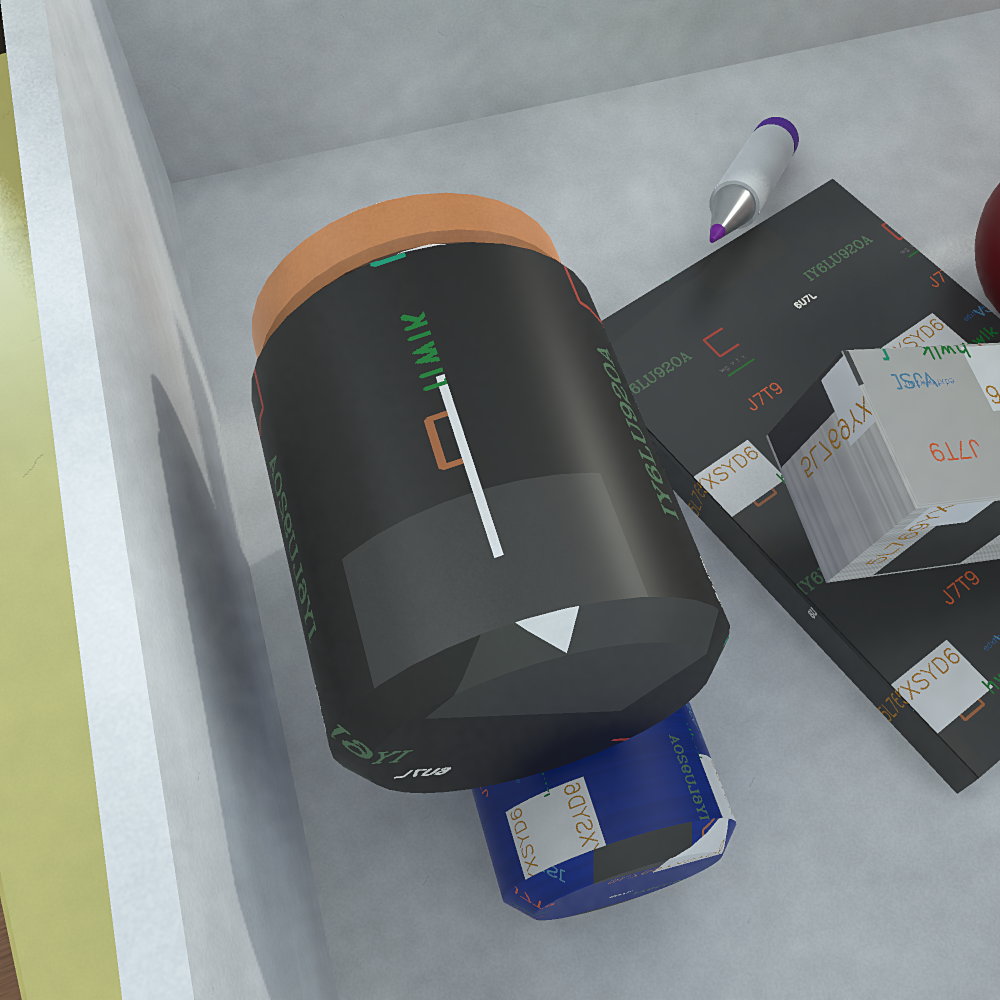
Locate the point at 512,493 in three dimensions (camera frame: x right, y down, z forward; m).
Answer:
(0.002, -0.001, 0.204)

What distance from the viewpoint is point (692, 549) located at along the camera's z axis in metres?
0.221

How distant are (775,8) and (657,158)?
7.7 cm

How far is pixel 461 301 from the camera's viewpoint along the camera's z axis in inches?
8.87

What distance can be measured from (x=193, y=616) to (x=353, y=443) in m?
0.046

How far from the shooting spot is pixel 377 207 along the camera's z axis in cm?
24.2

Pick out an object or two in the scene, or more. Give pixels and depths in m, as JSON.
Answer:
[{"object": "jar", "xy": [470, 501], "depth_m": 0.203}]

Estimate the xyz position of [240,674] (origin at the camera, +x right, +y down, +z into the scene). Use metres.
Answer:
(-0.061, 0.041, 0.267)

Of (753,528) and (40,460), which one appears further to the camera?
(40,460)

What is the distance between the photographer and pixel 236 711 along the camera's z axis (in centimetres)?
24.5

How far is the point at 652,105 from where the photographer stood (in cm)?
45.3

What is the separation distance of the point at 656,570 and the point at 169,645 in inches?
3.37

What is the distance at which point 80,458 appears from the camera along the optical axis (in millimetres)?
180

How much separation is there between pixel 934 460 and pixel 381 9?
0.823ft

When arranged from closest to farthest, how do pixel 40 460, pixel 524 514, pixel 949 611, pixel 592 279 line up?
pixel 524 514 → pixel 949 611 → pixel 40 460 → pixel 592 279

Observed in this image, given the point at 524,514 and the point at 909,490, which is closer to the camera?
the point at 524,514

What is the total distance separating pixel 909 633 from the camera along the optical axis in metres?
0.328

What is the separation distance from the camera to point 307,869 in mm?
300
